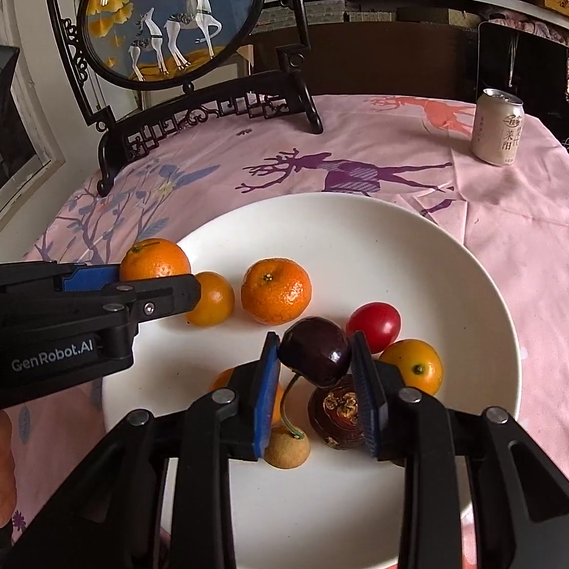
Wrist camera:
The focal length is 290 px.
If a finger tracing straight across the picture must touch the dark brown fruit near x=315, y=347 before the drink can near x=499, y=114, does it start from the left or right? left
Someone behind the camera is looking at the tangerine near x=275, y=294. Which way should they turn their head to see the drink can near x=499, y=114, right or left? right
